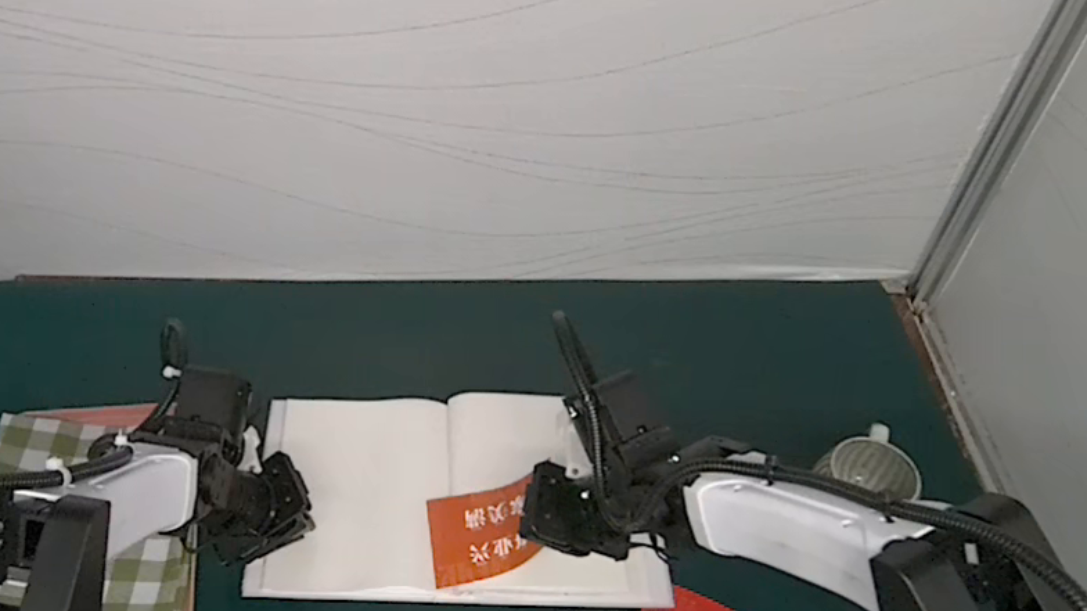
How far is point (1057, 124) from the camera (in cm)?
103.4
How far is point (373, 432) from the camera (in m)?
1.090
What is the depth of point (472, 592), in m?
0.970
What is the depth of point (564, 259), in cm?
122.3
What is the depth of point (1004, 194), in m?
1.121
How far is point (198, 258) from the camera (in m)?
1.232
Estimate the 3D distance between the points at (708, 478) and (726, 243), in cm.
61.5
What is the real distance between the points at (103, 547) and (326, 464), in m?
0.508
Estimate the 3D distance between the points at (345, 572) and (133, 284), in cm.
50.0
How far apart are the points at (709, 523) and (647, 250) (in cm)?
60.4
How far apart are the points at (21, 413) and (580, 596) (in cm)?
61.7
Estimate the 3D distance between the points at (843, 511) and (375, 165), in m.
0.699
